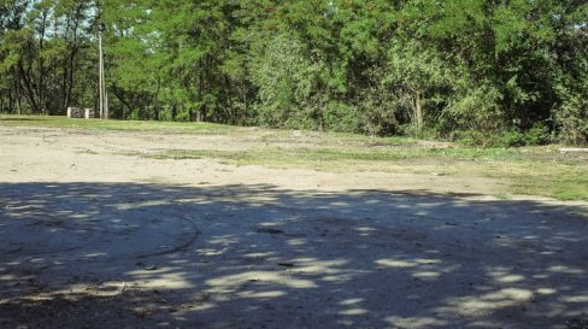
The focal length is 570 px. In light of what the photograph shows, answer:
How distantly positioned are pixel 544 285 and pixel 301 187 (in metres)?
4.88

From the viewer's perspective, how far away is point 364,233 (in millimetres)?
5967

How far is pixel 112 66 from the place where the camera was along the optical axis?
157 feet

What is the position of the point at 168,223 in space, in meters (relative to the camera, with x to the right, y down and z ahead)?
(-1.36, 0.64, 6.11)

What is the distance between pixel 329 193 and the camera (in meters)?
8.48

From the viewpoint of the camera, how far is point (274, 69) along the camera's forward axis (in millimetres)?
27302

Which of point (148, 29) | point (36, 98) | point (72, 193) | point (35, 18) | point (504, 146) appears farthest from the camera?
point (36, 98)

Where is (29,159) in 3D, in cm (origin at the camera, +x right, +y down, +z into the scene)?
(-563, -9, 1172)

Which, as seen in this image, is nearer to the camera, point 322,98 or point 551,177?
point 551,177

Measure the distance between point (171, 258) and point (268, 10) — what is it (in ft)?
81.4

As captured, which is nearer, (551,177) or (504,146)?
(551,177)

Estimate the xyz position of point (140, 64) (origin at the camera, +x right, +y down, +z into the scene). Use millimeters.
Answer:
(-9459, -6159, 34331)

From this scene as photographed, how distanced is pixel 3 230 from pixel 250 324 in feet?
10.8

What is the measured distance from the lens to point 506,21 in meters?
16.7

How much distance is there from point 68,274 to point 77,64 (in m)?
51.5

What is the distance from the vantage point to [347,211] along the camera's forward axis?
23.2ft

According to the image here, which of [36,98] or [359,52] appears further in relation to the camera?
[36,98]

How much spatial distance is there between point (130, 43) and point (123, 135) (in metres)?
15.0

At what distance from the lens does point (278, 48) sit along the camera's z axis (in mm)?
26708

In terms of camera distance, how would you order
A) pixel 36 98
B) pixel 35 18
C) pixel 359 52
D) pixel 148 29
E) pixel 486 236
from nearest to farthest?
pixel 486 236 < pixel 359 52 < pixel 148 29 < pixel 35 18 < pixel 36 98

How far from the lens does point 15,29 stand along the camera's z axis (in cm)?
4511

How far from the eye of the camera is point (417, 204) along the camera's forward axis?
7.68m

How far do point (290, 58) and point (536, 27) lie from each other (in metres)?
11.5
